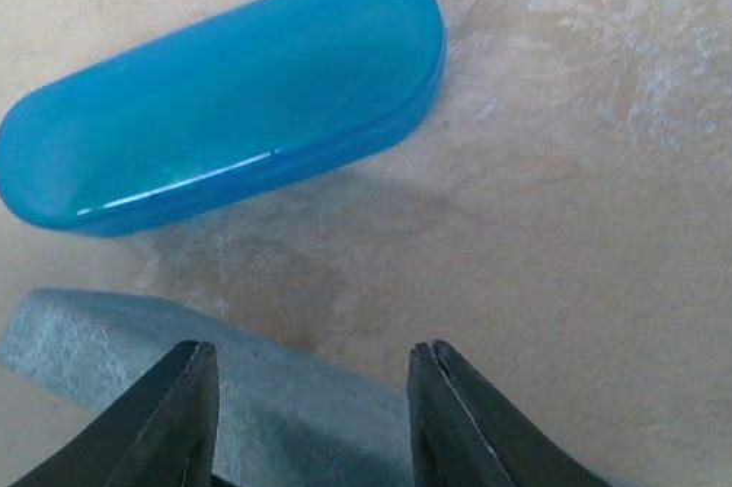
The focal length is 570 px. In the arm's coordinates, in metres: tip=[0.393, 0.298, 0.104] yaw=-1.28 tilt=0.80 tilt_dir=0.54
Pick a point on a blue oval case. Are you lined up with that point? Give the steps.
Blue oval case: pixel (304, 80)
Spot straight below the gripper: (385, 369)
Error right in the picture: about -0.017 m
Error up in the picture: about 0.083 m
Picture right, in the arm's axes = (cos(yaw), sin(yaw)) = (cos(-1.28), sin(-1.28)) = (0.287, -0.958)
Picture up, in the arm's axes = (-sin(yaw), cos(yaw)) = (0.958, 0.287)
Move = error right * picture right + error up * picture up = -0.017 * (0.287, -0.958) + 0.083 * (0.958, 0.287) = (0.075, 0.040) m
Goal = tip + move = (0.393, 0.298) + (0.075, 0.040) = (0.468, 0.338) m
Distance to move = sqrt(0.075^2 + 0.040^2) = 0.085 m
Lined up (within 0.02 m)? 0.085 >= 0.02, so no
